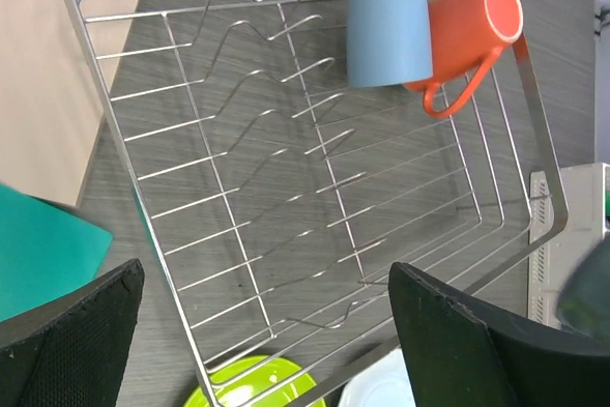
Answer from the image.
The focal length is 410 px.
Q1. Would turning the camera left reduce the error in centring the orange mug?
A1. no

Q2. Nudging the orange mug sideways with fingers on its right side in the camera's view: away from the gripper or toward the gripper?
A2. toward the gripper

